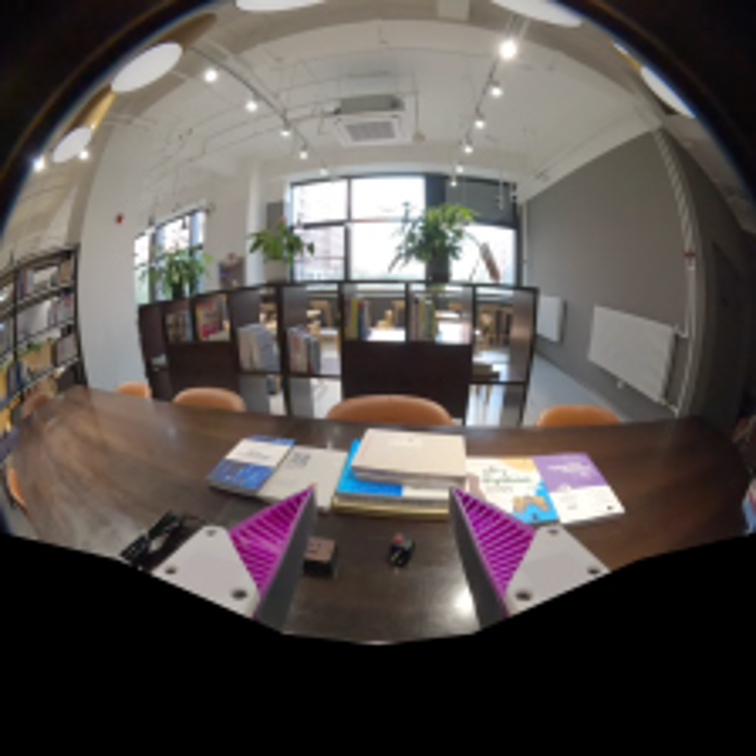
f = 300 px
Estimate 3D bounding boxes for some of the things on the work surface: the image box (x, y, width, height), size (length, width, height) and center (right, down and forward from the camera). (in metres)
- small black red object: [388, 533, 27, 34], [0.047, 0.026, 0.039], [0.040, 0.301, 0.446] m

